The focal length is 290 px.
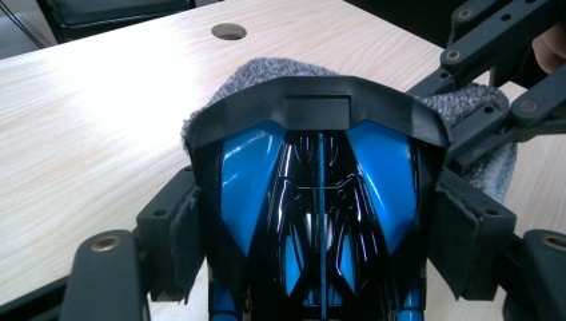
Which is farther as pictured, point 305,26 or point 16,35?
point 16,35

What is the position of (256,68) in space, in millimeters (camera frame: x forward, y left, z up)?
(128, 12, 41)

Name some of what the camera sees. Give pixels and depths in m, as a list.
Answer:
- cloth (267, 70): 0.127 m

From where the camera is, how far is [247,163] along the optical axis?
77 millimetres

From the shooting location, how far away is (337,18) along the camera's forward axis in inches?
18.94

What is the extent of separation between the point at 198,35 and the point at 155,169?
0.750 ft

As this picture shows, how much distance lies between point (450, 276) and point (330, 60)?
363mm

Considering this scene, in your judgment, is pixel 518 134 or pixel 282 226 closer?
pixel 282 226

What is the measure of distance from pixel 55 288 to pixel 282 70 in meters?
0.105

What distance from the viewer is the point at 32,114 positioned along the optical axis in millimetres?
271

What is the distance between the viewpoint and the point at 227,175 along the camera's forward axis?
7.7 cm

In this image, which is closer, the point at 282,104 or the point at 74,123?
the point at 282,104

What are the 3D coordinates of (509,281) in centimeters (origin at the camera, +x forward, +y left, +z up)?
(6.0, -4.7, -2.5)

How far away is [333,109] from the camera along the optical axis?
76 millimetres

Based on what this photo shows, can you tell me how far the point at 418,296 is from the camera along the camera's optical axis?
0.246 ft

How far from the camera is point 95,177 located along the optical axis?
0.780ft

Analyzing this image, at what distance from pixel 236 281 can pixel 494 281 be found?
62mm

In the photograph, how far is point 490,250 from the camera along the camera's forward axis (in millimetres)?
63
